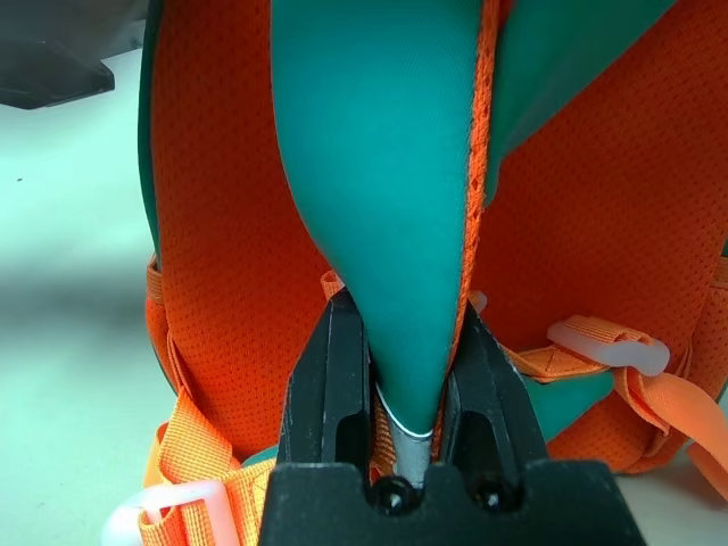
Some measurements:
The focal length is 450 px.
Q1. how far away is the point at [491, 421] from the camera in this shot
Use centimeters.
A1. Somewhere near 7.3 centimeters.

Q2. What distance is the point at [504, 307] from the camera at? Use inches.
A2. That's 6.0 inches.

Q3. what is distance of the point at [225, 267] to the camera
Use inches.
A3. Its depth is about 5.7 inches.

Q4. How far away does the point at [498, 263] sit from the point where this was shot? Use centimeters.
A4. Looks like 14.6 centimeters.

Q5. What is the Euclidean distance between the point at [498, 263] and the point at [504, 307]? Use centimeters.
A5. Close to 1.7 centimeters.

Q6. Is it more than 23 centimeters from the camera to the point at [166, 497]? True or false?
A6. False.

